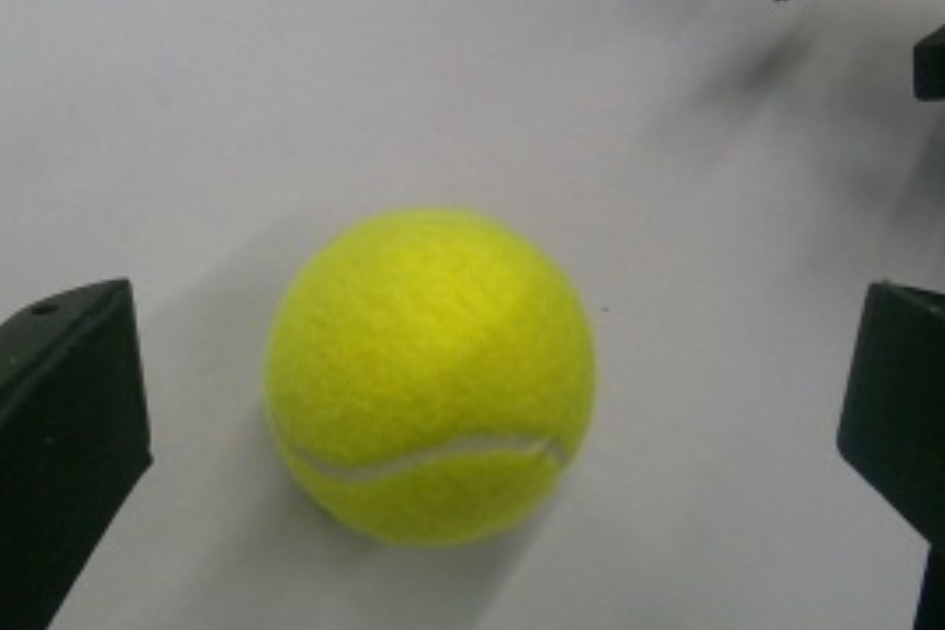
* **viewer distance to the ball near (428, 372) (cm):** 12.2
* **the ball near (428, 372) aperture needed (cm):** 5.9
